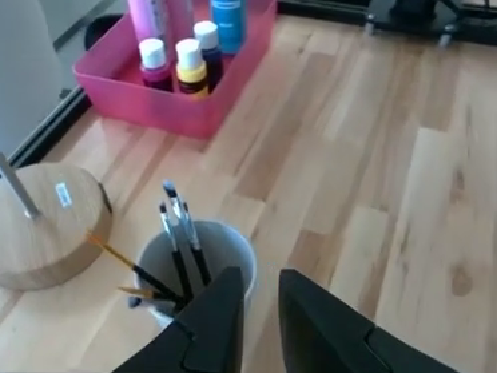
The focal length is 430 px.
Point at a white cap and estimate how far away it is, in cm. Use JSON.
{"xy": [152, 48], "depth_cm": 47.6}
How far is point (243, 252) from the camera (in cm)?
30.4
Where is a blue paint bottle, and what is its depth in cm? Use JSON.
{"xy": [229, 8], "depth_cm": 57.0}
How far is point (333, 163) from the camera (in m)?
0.489
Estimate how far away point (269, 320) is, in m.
0.380
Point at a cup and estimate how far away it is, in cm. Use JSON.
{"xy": [226, 247], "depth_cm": 31.7}
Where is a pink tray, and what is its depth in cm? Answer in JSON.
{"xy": [128, 102], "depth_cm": 52.0}
